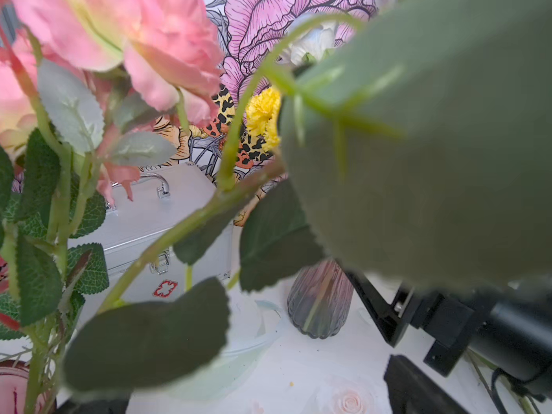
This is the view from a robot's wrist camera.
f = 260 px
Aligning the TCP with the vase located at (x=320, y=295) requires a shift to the right.
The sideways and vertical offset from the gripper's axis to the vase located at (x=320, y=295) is 0.088 meters right and 0.176 meters down.
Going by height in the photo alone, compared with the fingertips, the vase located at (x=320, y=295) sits higher.
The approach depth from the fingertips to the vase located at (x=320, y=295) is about 0.243 meters.
